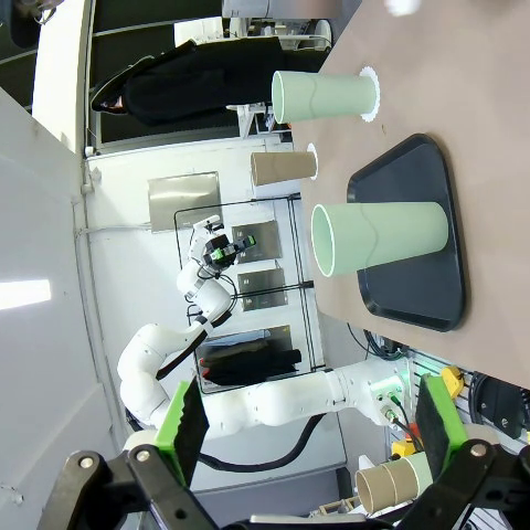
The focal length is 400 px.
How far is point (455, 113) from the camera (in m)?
0.422
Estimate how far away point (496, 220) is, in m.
0.394
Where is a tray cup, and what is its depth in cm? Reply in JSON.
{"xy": [382, 236], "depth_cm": 45.0}
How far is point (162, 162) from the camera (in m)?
4.110
